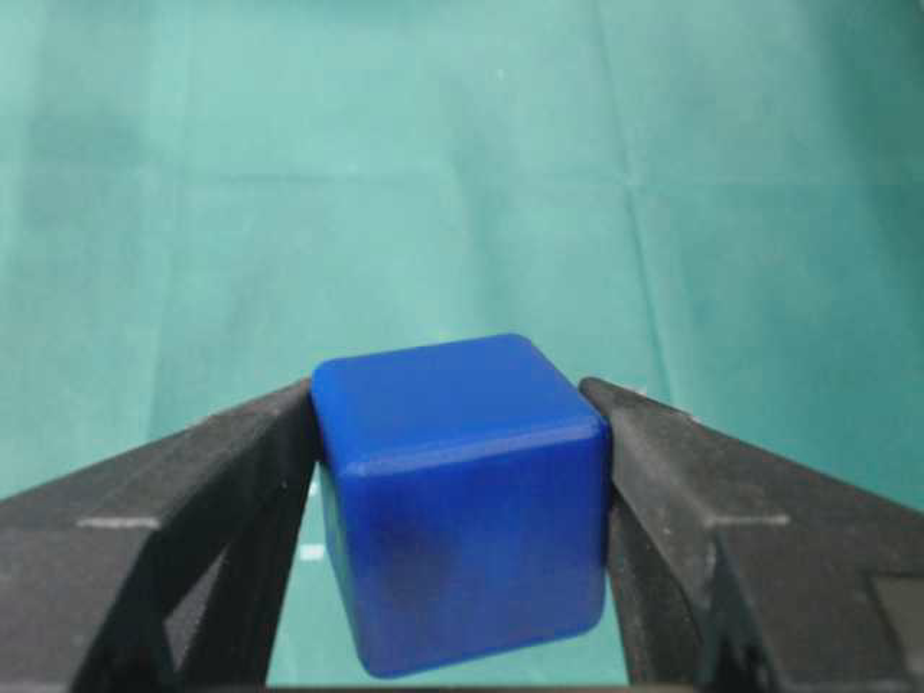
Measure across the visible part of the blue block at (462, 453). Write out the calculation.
Actual size ≈ 4.9 cm
Endpoints: (447, 343), (491, 652)
Size in the image = √((491 - 447)² + (652 - 343)²) = 312 px
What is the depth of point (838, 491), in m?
0.095
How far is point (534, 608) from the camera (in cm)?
14.0
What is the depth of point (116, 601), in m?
0.078
